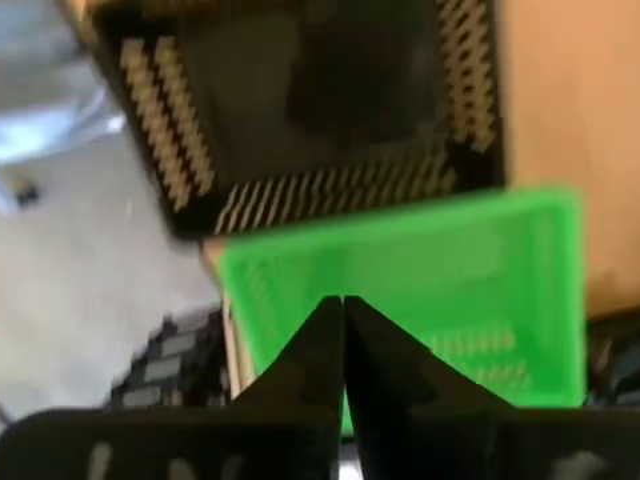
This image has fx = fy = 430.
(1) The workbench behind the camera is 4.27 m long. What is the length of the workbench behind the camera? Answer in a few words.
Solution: 4.27 m
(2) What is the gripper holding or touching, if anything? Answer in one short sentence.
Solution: The gripper doesn't appear to be holding anything.
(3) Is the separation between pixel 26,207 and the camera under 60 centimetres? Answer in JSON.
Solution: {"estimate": false}
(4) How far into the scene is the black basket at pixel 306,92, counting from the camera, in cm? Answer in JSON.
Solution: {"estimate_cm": 23.6}
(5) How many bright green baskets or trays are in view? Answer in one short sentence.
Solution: There is one bright green basket or tray in view.
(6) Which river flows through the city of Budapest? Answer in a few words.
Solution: The Danube
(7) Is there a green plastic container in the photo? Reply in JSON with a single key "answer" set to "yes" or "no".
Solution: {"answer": "yes"}
